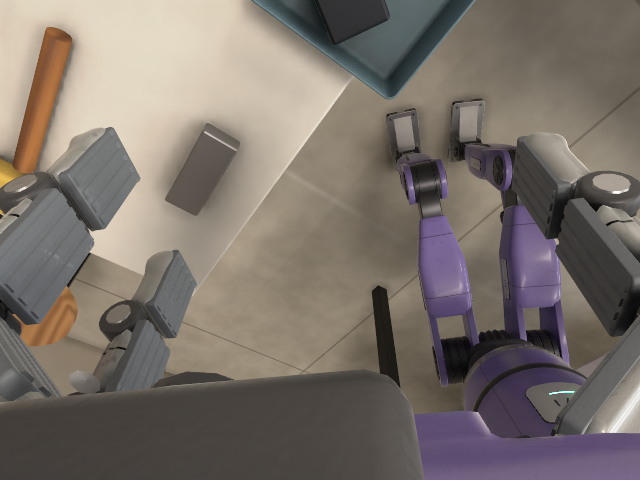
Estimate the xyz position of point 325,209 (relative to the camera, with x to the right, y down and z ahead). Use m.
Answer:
(0.021, -0.115, 1.602)

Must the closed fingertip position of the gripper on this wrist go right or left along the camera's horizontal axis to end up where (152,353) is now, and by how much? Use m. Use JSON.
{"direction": "left", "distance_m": 0.060}

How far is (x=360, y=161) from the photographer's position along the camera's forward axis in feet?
4.82

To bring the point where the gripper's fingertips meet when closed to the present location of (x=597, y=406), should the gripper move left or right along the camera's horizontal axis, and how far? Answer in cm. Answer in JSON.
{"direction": "right", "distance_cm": 4.3}

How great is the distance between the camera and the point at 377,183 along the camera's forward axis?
1.52m

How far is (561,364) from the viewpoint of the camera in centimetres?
72.0

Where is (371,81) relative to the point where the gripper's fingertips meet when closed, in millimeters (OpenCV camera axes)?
(53, -152, 302)

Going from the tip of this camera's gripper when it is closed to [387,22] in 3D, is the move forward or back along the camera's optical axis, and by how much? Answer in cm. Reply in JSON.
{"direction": "forward", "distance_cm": 30.4}

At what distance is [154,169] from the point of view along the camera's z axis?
0.58m

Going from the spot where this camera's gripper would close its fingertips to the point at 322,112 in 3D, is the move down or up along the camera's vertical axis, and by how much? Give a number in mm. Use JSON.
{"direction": "up", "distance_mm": 141}

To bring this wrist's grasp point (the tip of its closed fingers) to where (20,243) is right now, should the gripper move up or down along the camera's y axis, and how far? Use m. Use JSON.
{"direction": "down", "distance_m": 0.019}

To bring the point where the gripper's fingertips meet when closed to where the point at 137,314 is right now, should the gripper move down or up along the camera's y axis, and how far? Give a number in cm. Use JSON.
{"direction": "down", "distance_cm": 4.4}

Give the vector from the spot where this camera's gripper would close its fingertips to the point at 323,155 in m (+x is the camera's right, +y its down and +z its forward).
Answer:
(0.009, -0.273, 1.304)

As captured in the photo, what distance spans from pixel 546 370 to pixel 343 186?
3.234 ft

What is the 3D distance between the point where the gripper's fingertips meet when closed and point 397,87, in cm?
34.4

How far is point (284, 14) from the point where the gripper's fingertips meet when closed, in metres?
0.34

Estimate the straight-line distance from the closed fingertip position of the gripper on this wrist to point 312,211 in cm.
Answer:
145.9

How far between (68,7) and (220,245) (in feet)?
1.16

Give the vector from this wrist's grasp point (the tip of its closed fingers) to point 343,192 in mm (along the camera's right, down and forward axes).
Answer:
(83, -156, 1399)

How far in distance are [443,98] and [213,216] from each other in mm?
968
